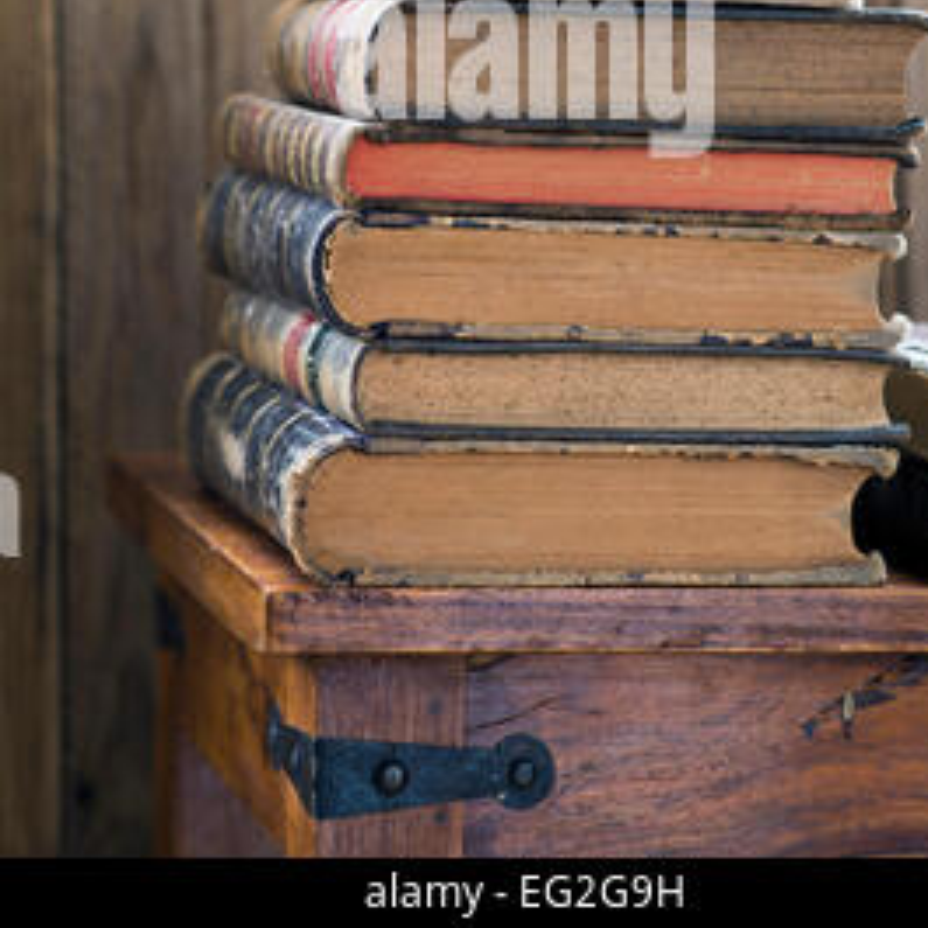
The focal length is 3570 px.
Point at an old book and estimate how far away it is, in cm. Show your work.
Location: (520, 502)
Edges: (190, 460), (877, 565)
Size in the image = √((877 - 190)² + (565 - 460)²) = 695 px
Physical size ≈ 16.3 cm
Depth = focal length · physical size / size in the image = 3570 · 16.3 / 695 = 83.7 cm
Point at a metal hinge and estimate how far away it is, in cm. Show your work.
Location: (404, 772)
Edges: (271, 765), (551, 779)
Size in the image = √((551 - 271)² + (779 - 765)²) = 280 px
Physical size ≈ 6.5 cm
Depth = focal length · physical size / size in the image = 3570 · 6.5 / 280 = 82.9 cm
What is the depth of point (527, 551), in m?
0.837
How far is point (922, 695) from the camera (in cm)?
85.7
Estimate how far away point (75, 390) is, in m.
1.056
